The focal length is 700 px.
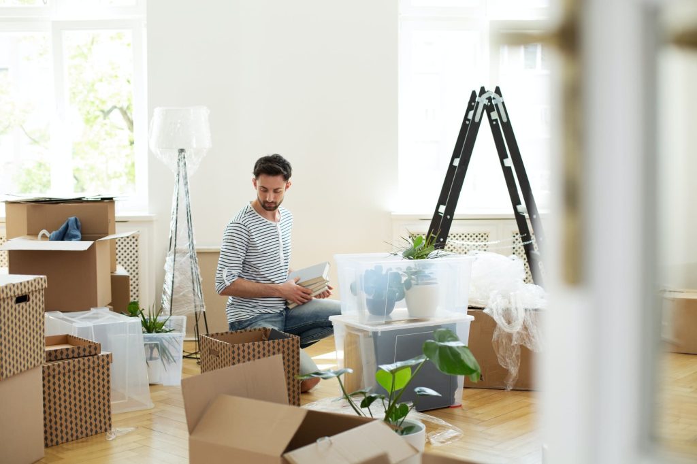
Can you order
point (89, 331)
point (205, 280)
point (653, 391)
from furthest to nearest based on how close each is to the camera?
point (205, 280), point (89, 331), point (653, 391)

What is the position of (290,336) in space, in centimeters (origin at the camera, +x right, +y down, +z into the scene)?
(-22, 39, 265)

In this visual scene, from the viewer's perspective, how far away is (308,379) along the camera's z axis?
9.91 ft

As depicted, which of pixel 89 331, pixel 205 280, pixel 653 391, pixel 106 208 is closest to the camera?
pixel 653 391

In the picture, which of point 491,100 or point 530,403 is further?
point 491,100

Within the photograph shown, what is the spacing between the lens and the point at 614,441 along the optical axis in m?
0.54

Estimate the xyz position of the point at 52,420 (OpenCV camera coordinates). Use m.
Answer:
(-0.99, 0.63, 2.36)

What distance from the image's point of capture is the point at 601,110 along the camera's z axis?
53cm

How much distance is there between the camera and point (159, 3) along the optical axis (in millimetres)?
4195

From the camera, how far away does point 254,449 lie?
1340 mm

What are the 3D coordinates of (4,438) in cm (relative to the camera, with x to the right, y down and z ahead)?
(-102, 61, 208)

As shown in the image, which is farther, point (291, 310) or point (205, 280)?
point (205, 280)

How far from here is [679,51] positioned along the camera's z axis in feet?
1.69

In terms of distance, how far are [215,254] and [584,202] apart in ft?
12.3

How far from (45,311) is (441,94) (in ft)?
9.04

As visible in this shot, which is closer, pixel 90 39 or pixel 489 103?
pixel 489 103

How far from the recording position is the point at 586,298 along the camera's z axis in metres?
0.55

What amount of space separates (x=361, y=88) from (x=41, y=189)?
216cm

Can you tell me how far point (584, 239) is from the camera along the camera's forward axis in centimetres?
55

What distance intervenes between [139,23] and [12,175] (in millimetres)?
1283

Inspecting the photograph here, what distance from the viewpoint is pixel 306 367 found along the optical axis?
297 cm

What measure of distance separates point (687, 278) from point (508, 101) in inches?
167

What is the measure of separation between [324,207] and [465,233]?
89 cm
